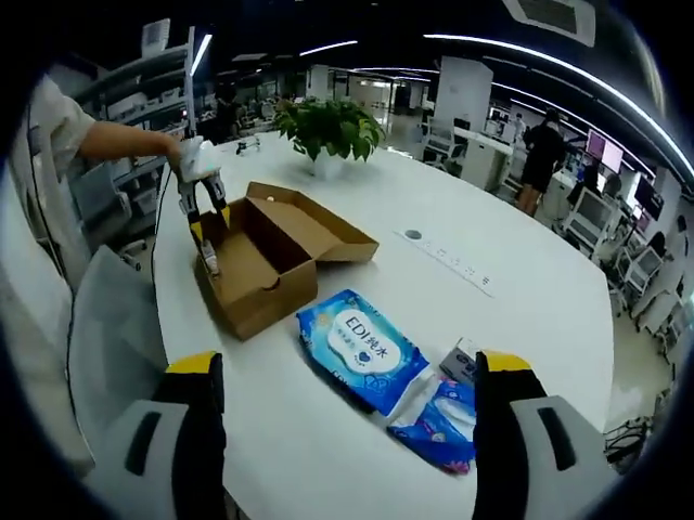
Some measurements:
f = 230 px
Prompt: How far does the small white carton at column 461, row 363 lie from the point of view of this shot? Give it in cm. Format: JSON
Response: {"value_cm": 25.8}

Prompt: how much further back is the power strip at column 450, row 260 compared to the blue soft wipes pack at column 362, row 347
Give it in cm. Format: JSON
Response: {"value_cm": 20.2}

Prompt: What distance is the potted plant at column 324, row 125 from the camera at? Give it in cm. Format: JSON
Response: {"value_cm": 64.9}

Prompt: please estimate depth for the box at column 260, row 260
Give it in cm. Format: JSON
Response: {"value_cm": 45.9}

